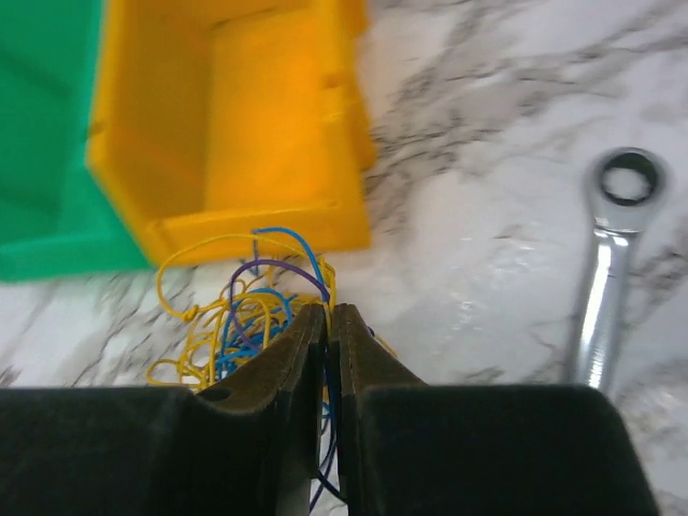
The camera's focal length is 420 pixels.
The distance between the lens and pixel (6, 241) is 25.9 cm.
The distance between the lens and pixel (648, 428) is 17.6 cm.
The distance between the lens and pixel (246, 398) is 7.1 cm.
